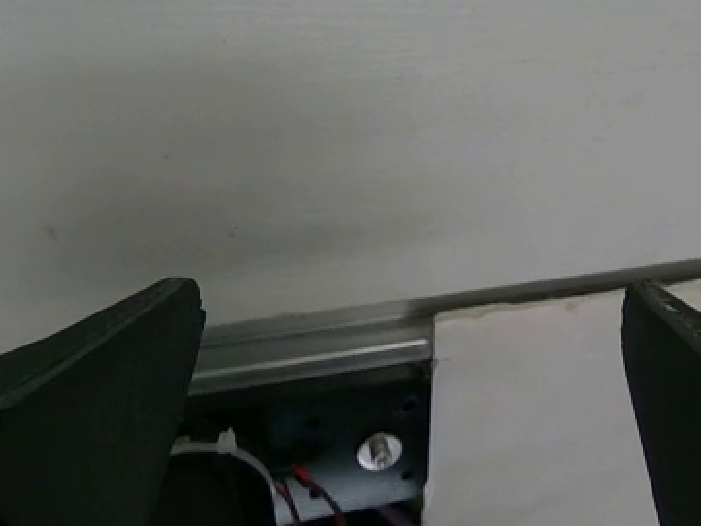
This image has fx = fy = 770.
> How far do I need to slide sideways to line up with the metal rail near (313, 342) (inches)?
Left 1.6 inches
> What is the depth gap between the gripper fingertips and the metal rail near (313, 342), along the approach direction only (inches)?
~2.6 inches
